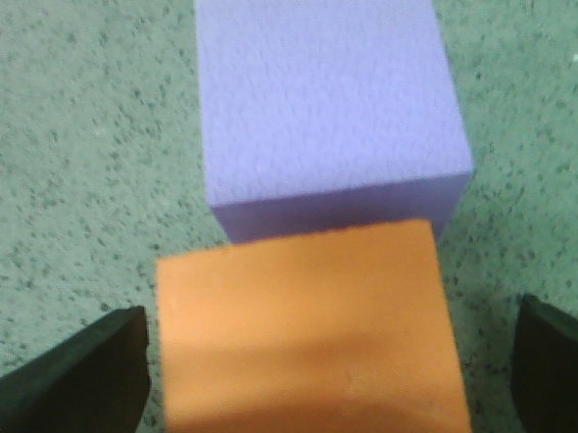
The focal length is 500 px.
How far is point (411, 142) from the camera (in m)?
0.114
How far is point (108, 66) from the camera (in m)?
0.201
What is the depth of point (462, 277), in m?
0.163
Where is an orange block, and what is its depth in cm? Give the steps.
Location: (311, 370)
Endpoints: (163, 372), (457, 354)
Size in pixels = √((457 − 163)² + (372 − 354)²) = 295 px
Actual size ≈ 5.8 cm
Depth = focal length × actual size / size in pixels = 500 × 5.8 / 295 = 9.8 cm
